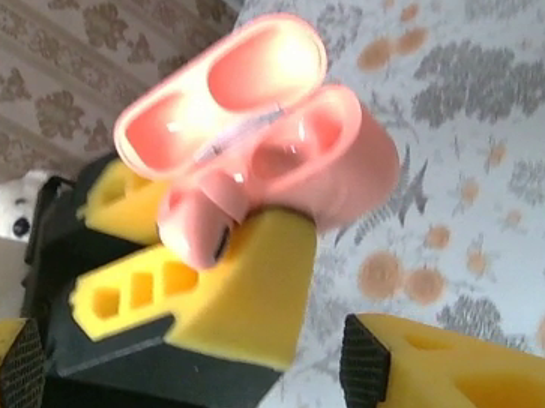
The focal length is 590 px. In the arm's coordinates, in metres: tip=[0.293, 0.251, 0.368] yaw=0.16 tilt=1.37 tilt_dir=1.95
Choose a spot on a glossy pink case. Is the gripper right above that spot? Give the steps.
Glossy pink case: pixel (246, 134)
Spot straight below the gripper: below the picture
Offset right in the picture ≈ 0.002 m
Offset up in the picture ≈ 0.058 m
Picture right, in the arm's axes = (cos(yaw), sin(yaw)) = (cos(0.16), sin(0.16)) = (0.987, 0.159)
Picture up, in the arm's axes = (-sin(yaw), cos(yaw)) = (-0.159, 0.987)
Move = offset right · picture right + offset up · picture up = 0.002 · (0.987, 0.159) + 0.058 · (-0.159, 0.987) = (-0.007, 0.058) m
New position = tip + move = (0.293, 0.251) + (-0.007, 0.058) = (0.286, 0.309) m
Distance to move = √((-0.007)² + 0.058²) = 0.058 m
Lined up (within 0.02 m)? 0.058 ≥ 0.02, so no
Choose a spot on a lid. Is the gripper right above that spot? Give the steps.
Lid: pixel (269, 63)
Spot straight below the gripper: below the picture
Offset right in the picture ≈ 0.018 m
Offset up in the picture ≈ 0.065 m
Picture right, in the arm's axes = (cos(yaw), sin(yaw)) = (cos(0.16), sin(0.16)) = (0.987, 0.159)
Picture up, in the arm's axes = (-sin(yaw), cos(yaw)) = (-0.159, 0.987)
Move = offset right · picture right + offset up · picture up = 0.018 · (0.987, 0.159) + 0.065 · (-0.159, 0.987) = (0.007, 0.067) m
New position = tip + move = (0.293, 0.251) + (0.007, 0.067) = (0.300, 0.318) m
Distance to move = √(0.007² + 0.067²) = 0.067 m
Lined up (within 0.02 m)? 0.067 ≥ 0.02, so no
